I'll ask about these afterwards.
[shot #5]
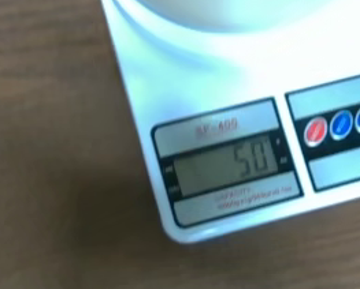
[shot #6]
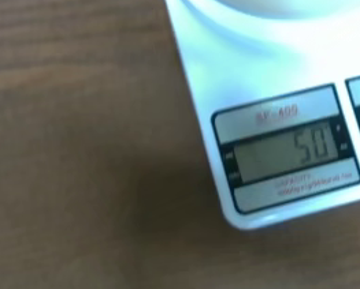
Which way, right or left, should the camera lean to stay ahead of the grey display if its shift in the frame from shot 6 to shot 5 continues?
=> left
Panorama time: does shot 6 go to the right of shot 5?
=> no
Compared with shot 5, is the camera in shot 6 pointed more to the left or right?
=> left
